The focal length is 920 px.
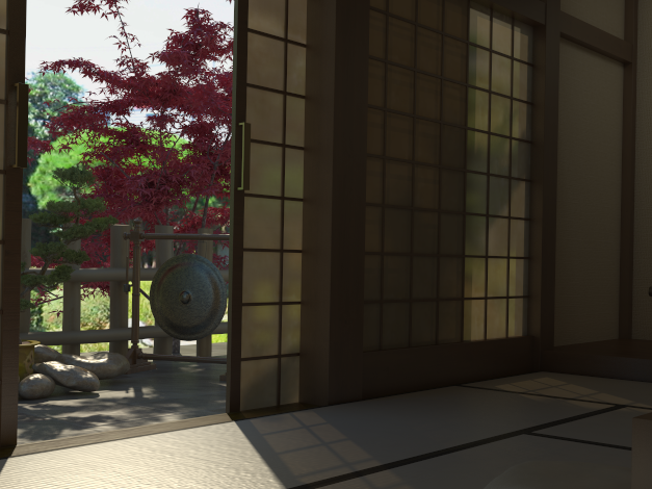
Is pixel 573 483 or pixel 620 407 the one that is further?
pixel 620 407

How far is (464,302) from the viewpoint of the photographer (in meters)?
5.37

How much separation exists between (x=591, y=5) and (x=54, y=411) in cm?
453

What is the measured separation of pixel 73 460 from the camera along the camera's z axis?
3.07 m

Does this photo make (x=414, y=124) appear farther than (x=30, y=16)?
No

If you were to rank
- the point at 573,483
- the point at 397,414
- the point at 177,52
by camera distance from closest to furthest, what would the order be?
the point at 573,483, the point at 397,414, the point at 177,52

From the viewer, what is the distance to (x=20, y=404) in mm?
4902

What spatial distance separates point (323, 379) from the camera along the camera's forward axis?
4360mm

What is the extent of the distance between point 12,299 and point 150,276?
353cm

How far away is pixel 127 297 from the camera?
686 centimetres

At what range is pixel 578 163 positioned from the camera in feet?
21.0

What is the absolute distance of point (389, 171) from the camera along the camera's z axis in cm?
484

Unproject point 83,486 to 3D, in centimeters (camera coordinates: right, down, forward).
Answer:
(-71, 71, 273)

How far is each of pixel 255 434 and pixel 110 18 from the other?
7.97 m

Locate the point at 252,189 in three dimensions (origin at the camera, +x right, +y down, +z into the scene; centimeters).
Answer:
(-34, -25, 425)

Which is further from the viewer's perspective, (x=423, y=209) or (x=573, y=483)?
(x=423, y=209)

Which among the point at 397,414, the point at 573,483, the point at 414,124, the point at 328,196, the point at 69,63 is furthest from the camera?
the point at 69,63

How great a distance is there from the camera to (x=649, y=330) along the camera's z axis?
685cm

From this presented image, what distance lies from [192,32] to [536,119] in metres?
3.45

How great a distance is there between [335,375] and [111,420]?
3.59 ft

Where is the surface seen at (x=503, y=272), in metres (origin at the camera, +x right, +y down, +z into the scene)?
(1.11, 0.17, 5.70)

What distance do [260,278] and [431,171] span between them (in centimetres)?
134

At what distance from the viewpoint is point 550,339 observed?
5.97 meters
